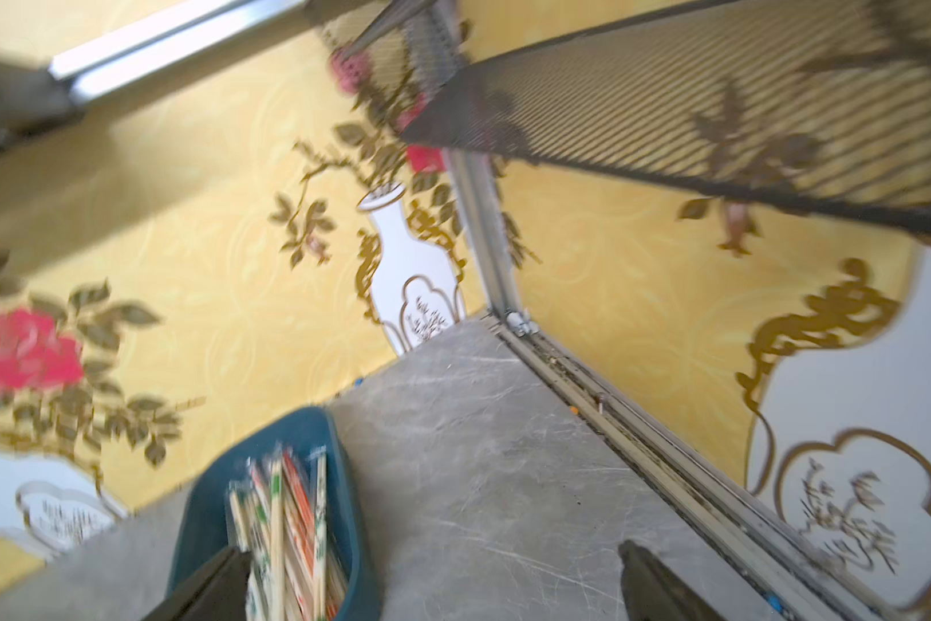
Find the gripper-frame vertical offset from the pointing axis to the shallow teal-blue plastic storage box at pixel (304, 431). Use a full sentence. For the arm to point straight at the shallow teal-blue plastic storage box at pixel (304, 431), its up/down shift in the gripper's frame is 20.5 cm down.
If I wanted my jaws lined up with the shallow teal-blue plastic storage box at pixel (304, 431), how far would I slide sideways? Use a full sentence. The sideways correction needed to align the end effector with the shallow teal-blue plastic storage box is 14.0 cm to the left.
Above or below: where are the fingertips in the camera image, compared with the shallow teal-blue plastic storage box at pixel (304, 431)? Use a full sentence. The fingertips appear below the shallow teal-blue plastic storage box at pixel (304, 431) in the camera image.
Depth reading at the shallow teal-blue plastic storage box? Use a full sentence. The shallow teal-blue plastic storage box has a depth from the camera of 46.3 cm.
